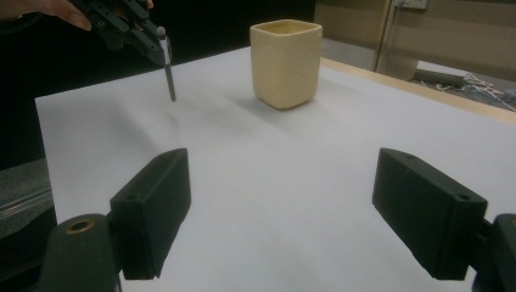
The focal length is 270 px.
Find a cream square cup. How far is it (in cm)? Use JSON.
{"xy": [285, 39], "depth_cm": 33.8}
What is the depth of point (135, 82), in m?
0.516
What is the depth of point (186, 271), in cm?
20.3
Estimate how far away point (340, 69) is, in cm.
58.5
